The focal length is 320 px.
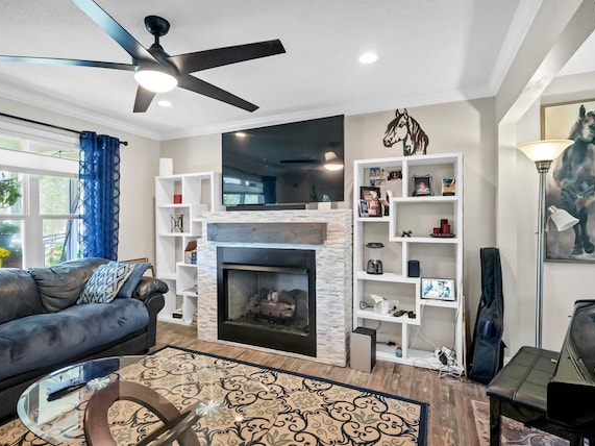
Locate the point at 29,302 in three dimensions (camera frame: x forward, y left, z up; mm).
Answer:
(2637, 2322, -690)

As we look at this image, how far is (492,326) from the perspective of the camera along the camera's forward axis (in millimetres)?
2611

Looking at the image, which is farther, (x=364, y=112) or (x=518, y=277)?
(x=364, y=112)

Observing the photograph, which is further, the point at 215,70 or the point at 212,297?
the point at 212,297

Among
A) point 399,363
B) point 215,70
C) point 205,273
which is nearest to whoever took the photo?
point 215,70

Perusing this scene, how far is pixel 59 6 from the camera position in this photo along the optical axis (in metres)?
1.71

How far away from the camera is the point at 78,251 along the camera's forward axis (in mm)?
3486

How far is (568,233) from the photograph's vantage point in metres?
2.64

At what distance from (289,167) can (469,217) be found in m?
1.81

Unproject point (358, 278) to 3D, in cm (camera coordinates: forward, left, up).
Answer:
(314, -60, -55)

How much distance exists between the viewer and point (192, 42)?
211 cm

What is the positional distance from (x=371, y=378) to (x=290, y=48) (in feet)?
8.71

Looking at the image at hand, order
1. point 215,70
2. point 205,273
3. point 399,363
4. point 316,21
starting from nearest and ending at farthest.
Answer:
1. point 316,21
2. point 215,70
3. point 399,363
4. point 205,273

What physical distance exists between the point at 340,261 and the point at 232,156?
5.72 ft

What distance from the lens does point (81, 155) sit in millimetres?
3391

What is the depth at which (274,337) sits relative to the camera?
319cm

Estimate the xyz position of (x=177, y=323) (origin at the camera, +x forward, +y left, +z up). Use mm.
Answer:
(4046, 1565, -1309)

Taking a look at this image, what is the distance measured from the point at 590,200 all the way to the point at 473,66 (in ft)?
4.56

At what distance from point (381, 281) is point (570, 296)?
1490 mm

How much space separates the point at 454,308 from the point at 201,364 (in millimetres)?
2255

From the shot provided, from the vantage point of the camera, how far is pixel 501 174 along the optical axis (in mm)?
2807

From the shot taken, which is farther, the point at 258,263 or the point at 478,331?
the point at 258,263

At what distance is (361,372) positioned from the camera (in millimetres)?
2794
